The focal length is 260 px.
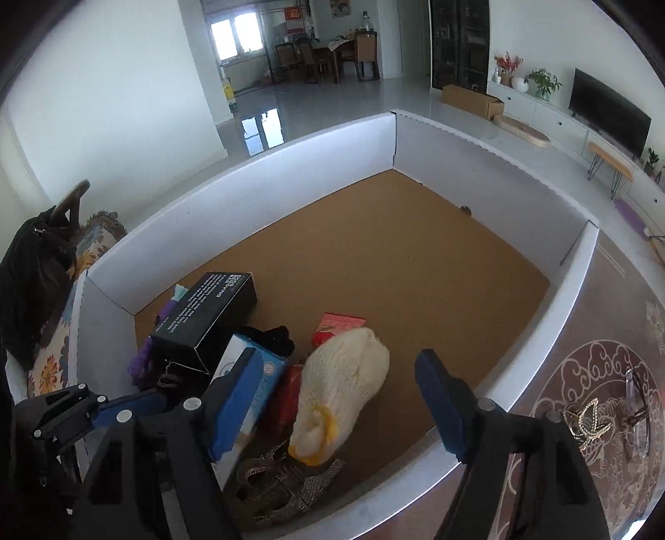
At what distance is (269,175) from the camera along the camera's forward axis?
0.235m

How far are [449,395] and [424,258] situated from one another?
187 mm

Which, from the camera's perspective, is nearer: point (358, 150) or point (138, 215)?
point (358, 150)

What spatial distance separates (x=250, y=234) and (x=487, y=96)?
2725mm

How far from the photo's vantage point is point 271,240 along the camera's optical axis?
28.0 centimetres

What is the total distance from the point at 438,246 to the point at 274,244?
0.581 ft

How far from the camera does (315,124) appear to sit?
180.0cm

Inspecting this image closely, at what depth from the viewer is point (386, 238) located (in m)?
0.266

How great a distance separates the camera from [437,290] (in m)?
0.224

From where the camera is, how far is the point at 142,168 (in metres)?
1.234

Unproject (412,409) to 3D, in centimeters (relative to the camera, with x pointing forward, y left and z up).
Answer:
(16.2, -5.4, -8.9)

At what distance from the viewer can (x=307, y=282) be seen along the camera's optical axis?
24.3 centimetres

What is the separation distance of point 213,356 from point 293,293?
98mm

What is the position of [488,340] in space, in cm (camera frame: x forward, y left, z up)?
(18.8, -13.0, -4.8)

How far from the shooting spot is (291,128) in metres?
1.808

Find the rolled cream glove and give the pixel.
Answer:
(344, 398)

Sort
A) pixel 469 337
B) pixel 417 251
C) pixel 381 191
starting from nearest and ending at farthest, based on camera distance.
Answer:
pixel 469 337, pixel 417 251, pixel 381 191

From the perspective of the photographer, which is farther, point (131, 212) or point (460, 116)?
point (460, 116)
